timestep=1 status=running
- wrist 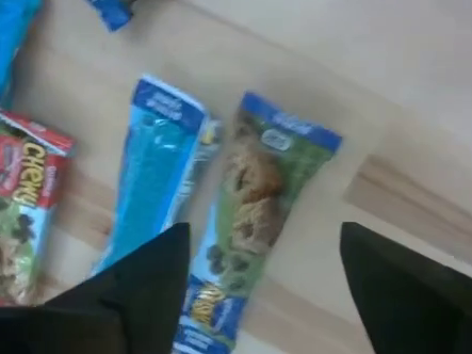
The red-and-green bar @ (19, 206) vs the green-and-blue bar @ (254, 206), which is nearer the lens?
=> the green-and-blue bar
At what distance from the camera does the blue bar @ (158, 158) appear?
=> roughly 14.8 cm
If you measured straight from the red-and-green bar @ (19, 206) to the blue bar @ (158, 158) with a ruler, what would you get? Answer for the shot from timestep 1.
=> roughly 8.0 cm
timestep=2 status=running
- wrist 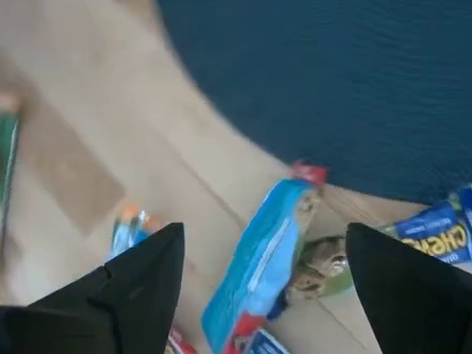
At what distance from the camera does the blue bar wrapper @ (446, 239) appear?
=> roughly 17.9 cm
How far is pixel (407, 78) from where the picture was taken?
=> roughly 20.1 cm
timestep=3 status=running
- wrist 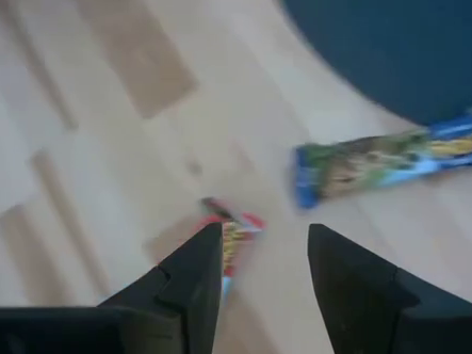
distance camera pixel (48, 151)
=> roughly 25.4 cm
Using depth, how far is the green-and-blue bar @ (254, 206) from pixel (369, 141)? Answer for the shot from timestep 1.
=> roughly 5.5 cm
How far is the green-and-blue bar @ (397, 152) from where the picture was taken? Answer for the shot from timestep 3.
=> roughly 21.2 cm
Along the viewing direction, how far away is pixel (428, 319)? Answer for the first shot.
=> roughly 6.5 cm
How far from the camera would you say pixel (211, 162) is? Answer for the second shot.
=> roughly 22.6 cm
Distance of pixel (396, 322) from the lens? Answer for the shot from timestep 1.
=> roughly 7.6 cm
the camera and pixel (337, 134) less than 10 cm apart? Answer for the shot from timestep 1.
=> no
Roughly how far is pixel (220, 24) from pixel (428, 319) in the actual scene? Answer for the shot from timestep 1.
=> roughly 12.4 cm
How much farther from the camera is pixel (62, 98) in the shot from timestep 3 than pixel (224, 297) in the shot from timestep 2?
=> 7.3 cm
